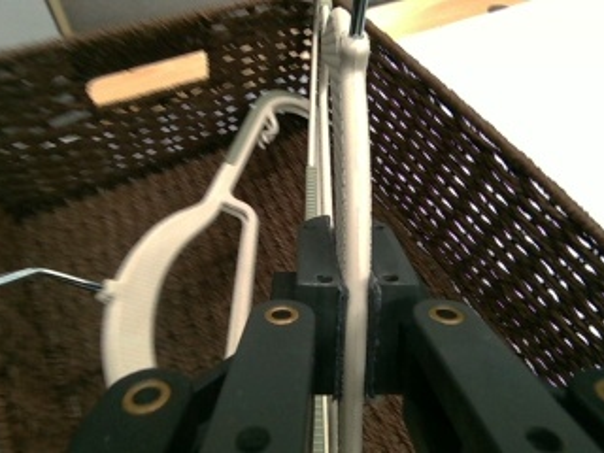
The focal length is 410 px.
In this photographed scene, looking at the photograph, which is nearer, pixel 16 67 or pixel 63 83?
pixel 16 67

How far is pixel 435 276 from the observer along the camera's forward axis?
0.292 metres

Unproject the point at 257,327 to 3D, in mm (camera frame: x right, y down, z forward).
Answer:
(-8, 17, 70)

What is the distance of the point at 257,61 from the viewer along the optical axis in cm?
29.9

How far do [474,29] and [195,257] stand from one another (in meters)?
0.441

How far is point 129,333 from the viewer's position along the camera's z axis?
0.595ft

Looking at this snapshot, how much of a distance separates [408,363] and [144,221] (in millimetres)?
255

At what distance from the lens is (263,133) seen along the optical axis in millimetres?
304

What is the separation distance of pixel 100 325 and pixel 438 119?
0.792 ft

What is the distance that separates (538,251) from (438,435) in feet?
0.599

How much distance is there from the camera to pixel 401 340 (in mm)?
81

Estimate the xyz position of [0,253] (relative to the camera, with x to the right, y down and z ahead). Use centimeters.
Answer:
(-17.5, 1.6, 23.4)

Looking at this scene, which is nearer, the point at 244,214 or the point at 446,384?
the point at 446,384

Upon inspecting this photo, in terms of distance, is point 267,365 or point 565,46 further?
point 565,46

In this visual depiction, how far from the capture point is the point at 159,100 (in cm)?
28.3

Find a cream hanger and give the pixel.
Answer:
(352, 142)

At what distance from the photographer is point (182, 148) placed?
0.322 metres

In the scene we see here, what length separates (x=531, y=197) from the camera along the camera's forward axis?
0.206 m
